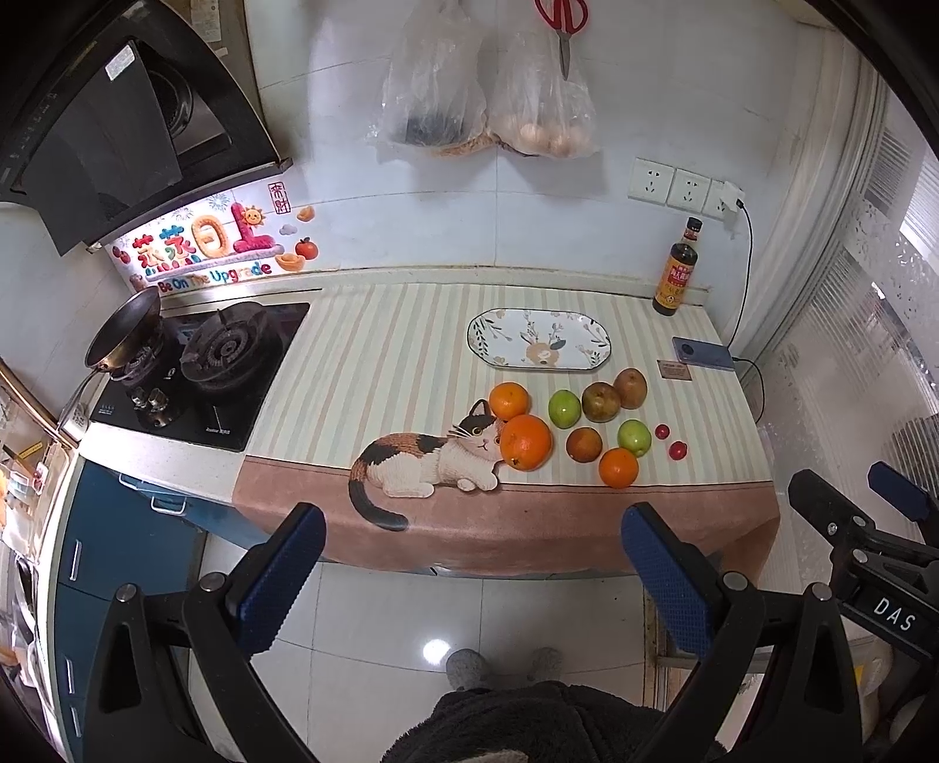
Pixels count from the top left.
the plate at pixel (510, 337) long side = 27.8 centimetres.
